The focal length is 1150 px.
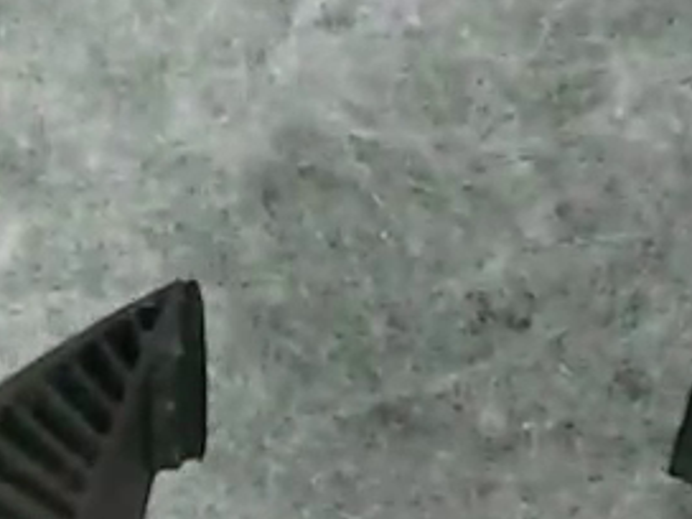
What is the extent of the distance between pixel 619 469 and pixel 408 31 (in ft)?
0.214

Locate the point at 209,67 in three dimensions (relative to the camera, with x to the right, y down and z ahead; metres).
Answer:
(-0.018, -0.025, 0.151)

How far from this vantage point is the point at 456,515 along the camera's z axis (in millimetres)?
161

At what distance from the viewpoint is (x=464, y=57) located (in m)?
0.157

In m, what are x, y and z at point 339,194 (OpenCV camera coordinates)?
(-0.001, -0.009, 0.155)

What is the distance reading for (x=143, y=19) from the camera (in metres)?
0.150

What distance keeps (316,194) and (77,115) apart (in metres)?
0.034

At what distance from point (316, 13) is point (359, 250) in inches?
1.27

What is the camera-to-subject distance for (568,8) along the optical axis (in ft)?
0.520

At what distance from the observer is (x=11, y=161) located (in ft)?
0.486

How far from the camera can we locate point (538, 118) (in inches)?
6.26

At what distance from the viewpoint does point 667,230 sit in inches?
6.42

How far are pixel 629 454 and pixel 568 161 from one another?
0.040 metres

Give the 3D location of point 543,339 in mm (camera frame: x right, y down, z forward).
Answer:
(26, 11, 161)

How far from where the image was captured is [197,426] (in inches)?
4.87

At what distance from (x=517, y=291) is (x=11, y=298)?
68mm

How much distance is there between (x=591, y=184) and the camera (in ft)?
0.528
